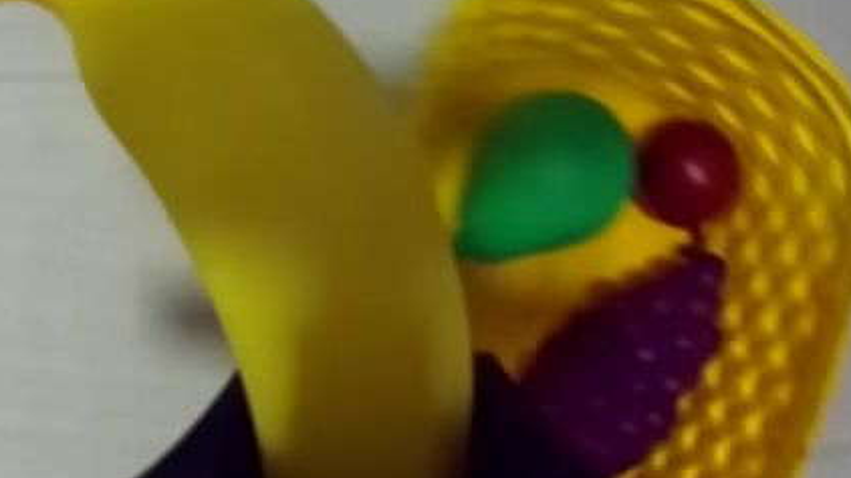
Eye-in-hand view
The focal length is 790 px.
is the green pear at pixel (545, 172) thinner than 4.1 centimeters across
no
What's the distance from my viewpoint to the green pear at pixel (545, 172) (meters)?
0.282 meters
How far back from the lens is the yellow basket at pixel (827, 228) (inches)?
10.7 inches
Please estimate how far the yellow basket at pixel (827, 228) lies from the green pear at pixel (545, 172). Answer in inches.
4.5 inches
